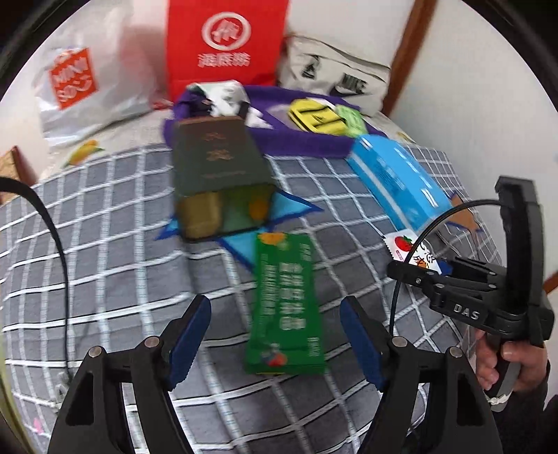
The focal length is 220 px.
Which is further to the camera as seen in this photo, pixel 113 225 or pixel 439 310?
pixel 113 225

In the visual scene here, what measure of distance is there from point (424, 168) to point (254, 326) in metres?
0.470

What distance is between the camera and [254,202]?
170 mm

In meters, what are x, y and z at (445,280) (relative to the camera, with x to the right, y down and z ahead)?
(0.136, 0.031, 0.129)

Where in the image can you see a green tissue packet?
[284,307]

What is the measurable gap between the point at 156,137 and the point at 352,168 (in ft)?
1.008

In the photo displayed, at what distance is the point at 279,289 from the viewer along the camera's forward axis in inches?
6.68

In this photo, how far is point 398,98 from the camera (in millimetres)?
575

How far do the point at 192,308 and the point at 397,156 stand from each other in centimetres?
29.5

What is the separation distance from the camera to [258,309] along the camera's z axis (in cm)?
15.8

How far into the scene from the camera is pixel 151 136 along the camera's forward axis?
0.868ft

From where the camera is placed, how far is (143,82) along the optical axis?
24.7cm

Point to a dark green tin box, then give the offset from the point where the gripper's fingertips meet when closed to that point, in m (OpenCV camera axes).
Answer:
(216, 174), offset (-0.044, -0.085, 0.020)

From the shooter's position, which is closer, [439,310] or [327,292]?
[439,310]

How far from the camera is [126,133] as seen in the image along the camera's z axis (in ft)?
0.859

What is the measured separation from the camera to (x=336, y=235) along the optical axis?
0.216m

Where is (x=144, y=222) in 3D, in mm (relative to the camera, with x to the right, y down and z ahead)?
(-128, -20, 181)

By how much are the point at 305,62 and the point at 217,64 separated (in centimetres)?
19.2
